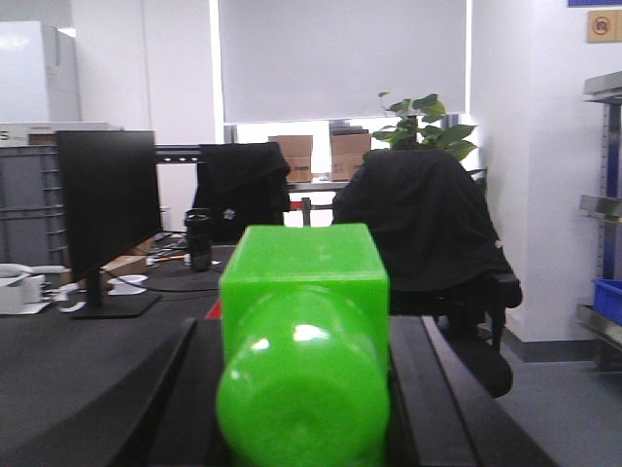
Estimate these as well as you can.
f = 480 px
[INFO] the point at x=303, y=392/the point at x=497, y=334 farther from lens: point at x=497, y=334
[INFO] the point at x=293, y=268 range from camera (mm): 91
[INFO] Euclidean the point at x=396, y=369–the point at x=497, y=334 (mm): 1783
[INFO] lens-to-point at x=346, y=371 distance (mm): 74
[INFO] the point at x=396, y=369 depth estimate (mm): 88
